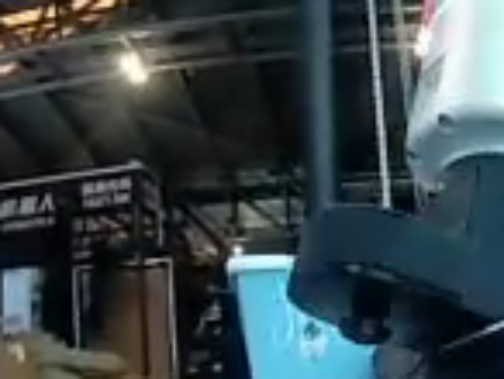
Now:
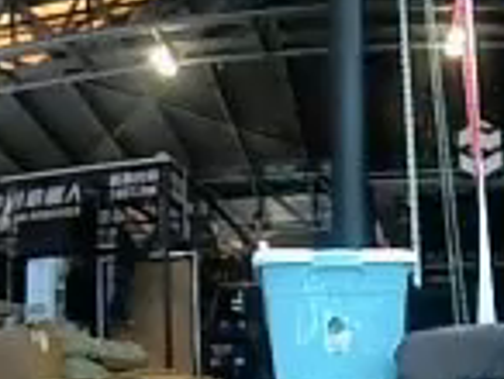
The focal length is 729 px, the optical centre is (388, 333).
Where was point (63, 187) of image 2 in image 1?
[36, 197]
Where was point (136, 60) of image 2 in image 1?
[106, 67]
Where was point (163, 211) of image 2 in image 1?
[137, 219]
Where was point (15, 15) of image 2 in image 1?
out of view
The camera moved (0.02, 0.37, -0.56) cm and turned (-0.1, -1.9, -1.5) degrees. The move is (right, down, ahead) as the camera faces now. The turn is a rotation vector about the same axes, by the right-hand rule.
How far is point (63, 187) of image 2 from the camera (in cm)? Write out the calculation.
Same point in image 1: (36, 197)
Lens distortion: too large to triangulate
Estimated depth ≈ 523.2 cm
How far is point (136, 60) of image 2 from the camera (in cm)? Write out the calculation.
Same point in image 1: (106, 67)
Lens distortion: too large to triangulate
Estimated depth ≈ 570.0 cm
